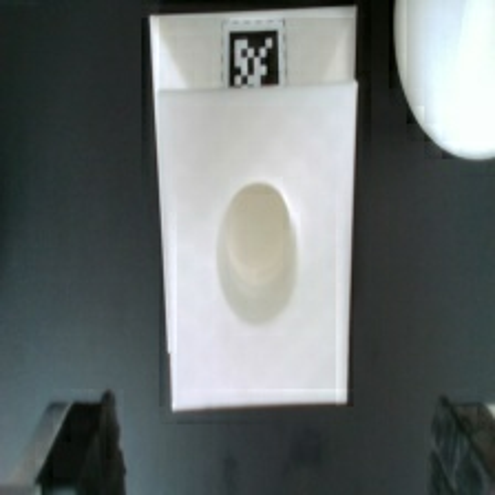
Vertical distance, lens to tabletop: 16 centimeters
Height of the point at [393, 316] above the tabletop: 0 centimeters
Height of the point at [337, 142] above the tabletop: 6 centimeters
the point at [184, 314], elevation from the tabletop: 6 centimeters
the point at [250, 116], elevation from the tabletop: 6 centimeters
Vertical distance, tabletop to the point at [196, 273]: 6 centimeters
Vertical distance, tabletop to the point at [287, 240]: 6 centimeters
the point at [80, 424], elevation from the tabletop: 10 centimeters
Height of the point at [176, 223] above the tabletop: 6 centimeters
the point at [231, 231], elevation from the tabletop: 6 centimeters
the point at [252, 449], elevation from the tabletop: 0 centimeters
